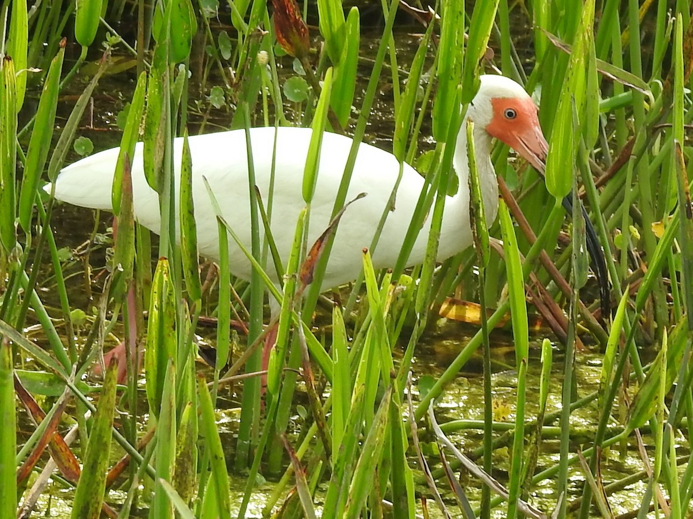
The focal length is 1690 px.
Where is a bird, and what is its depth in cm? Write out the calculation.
Position in the image: (287, 199)
Edge pixels: (59, 199), (541, 166)
Size in the image = √((541 - 59)² + (199 - 166)²) = 483 px
Actual size ≈ 40.6 cm
Depth = focal length · actual size / size in the image = 1690 · 40.6 / 483 = 142.1 cm
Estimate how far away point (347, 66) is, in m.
0.982
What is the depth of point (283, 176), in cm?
139.3
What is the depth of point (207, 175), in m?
1.401
